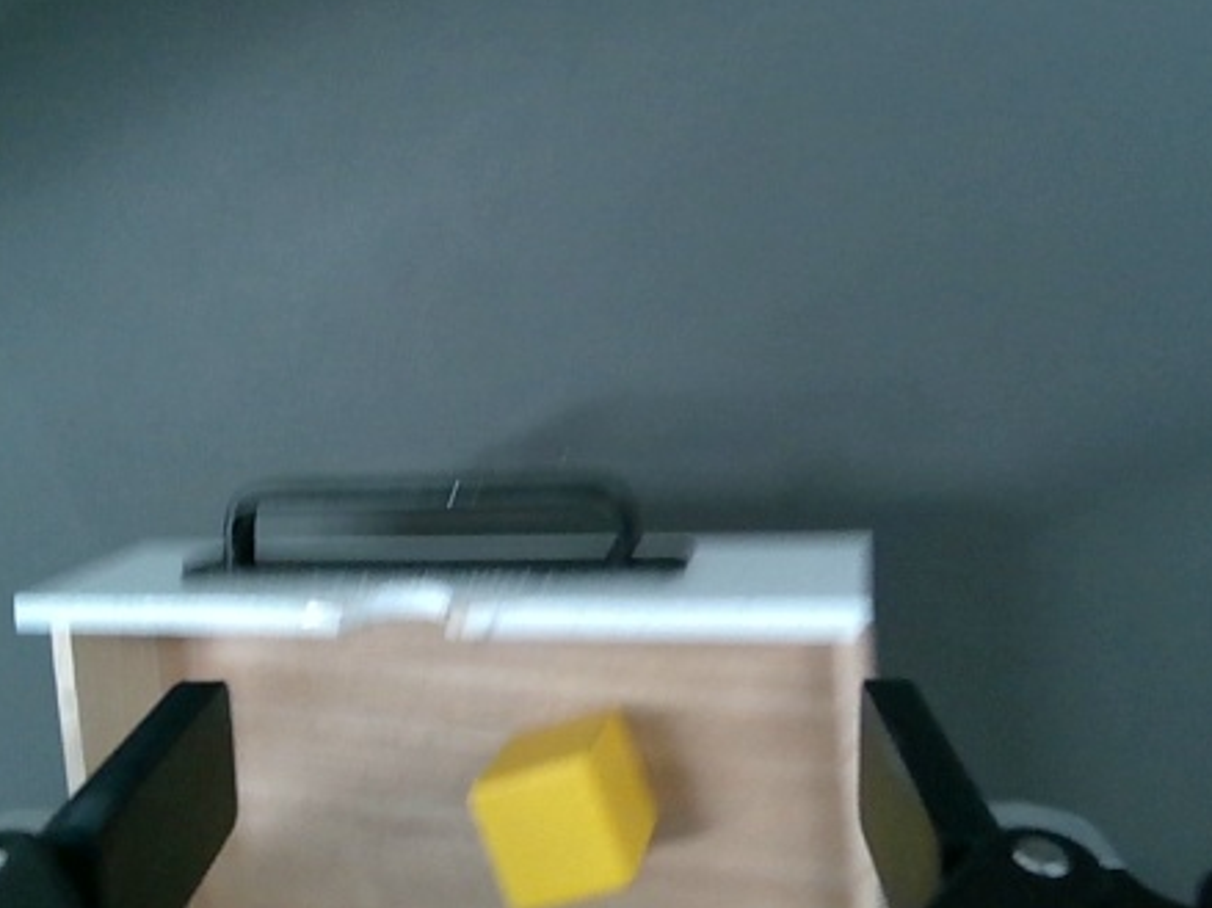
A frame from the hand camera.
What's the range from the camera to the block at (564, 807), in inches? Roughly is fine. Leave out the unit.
15
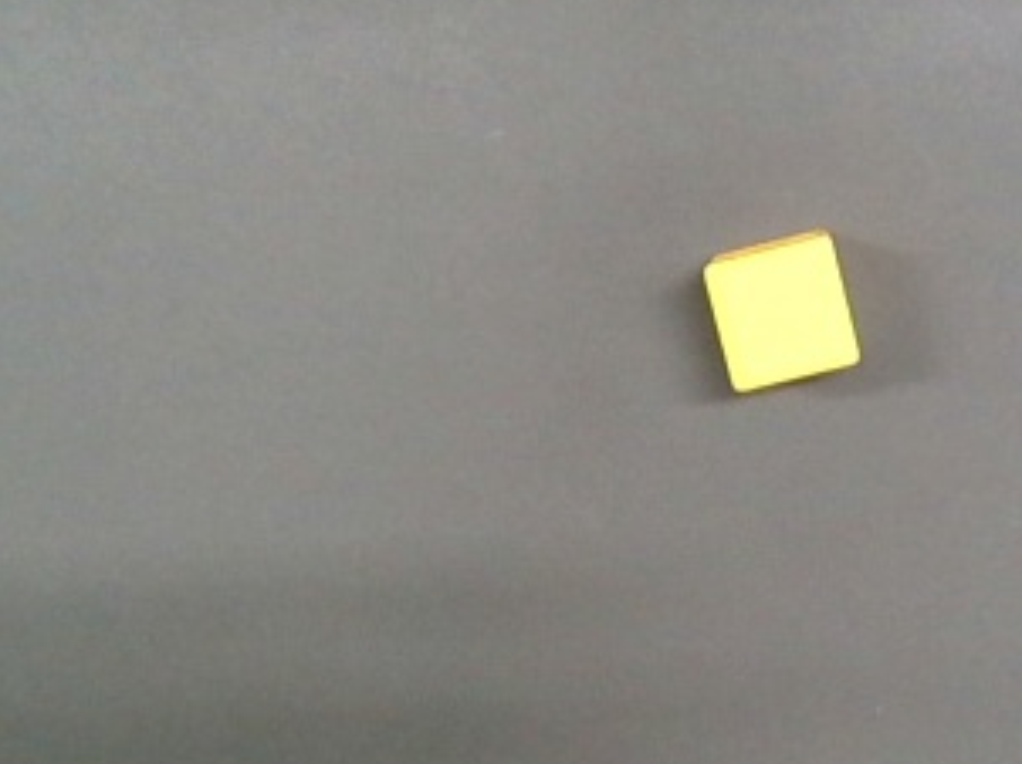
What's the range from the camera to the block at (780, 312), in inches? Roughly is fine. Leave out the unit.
20
